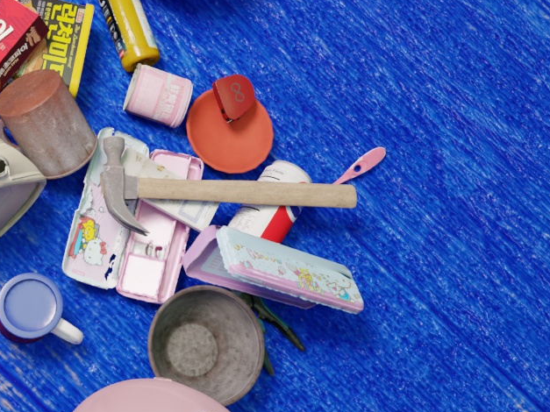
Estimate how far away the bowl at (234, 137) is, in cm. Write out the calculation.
Edge pixels: (186, 130), (273, 130)
True size parallel to the image plane ≈ 11.8 cm
Size in pixels = 273 − 186 = 87 px
Focal length ≈ 800 px
Depth = focal length × true size ÷ size in pixels = 800 × 11.8 ÷ 87 = 108.5 cm
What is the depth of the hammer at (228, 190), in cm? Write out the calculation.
Edge pixels: (103, 151), (357, 203)
True size parallel to the image plane ≈ 32.3 cm
Size in pixels = √((357 − 103)² + (203 − 151)²) = 259 px
Depth = focal length × true size ÷ size in pixels = 800 × 32.3 ÷ 259 = 99.8 cm
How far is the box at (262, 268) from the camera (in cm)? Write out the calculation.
Edge pixels: (187, 252), (362, 299)
True size parallel to the image plane ≈ 22.0 cm
Size in pixels = √((362 − 187)² + (299 − 252)²) = 181 px
Depth = focal length × true size ÷ size in pixels = 800 × 22.0 ÷ 181 = 97.2 cm
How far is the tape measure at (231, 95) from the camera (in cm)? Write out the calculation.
Edge pixels: (223, 77), (238, 119)
True size parallel to the image plane ≈ 6.0 cm
Size in pixels = √((238 − 223)² + (119 − 77)²) = 45 px
Depth = focal length × true size ÷ size in pixels = 800 × 6.0 ÷ 45 = 106.7 cm
